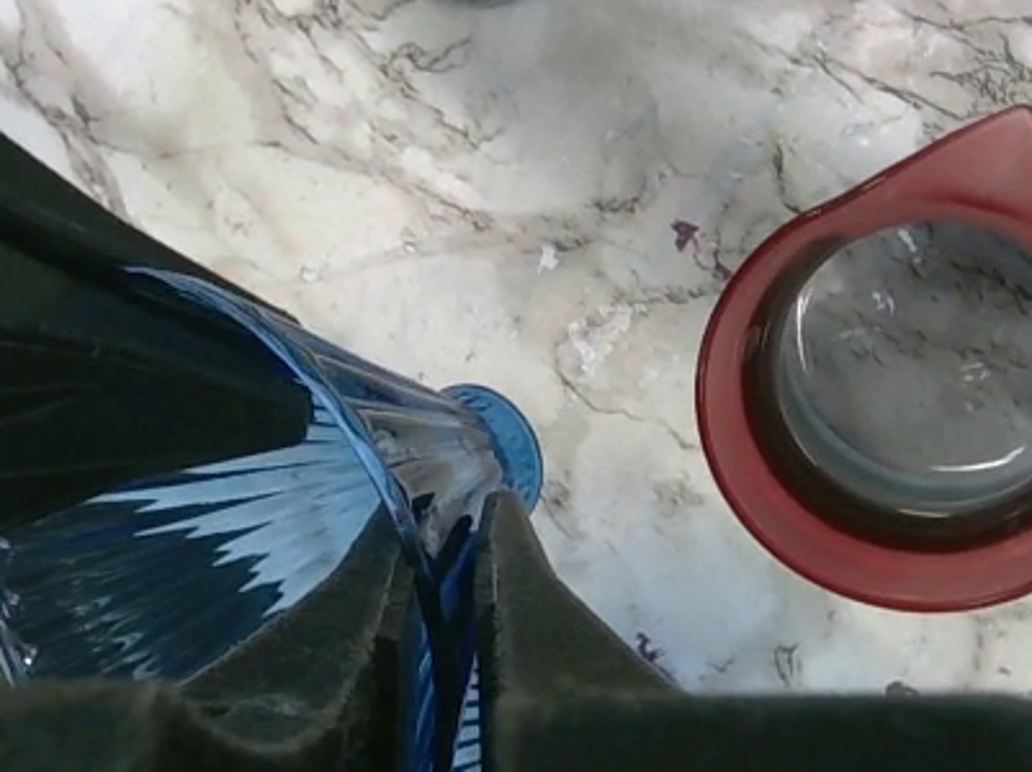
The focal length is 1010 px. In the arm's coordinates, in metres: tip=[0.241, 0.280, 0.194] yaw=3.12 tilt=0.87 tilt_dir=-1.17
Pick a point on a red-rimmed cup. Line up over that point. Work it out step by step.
Red-rimmed cup: pixel (932, 382)
Spot straight below the gripper: (462, 515)
Gap right in the picture: about 0.054 m
Gap up in the picture: about 0.004 m
Picture right, in the arm's axes = (cos(yaw), sin(yaw)) = (cos(3.12), sin(3.12)) = (-1.000, 0.022)
Picture up, in the arm's axes = (-sin(yaw), cos(yaw)) = (-0.022, -1.000)
Move = gap right * picture right + gap up * picture up = 0.054 * (-1.000, 0.022) + 0.004 * (-0.022, -1.000) = (-0.054, -0.003) m
Goal = tip + move = (0.241, 0.280) + (-0.054, -0.003) = (0.187, 0.277) m
Distance to move = sqrt((-0.054)^2 + (-0.003)^2) = 0.054 m
Lined up before moving (within 0.02 m)? 0.054 >= 0.02, so no
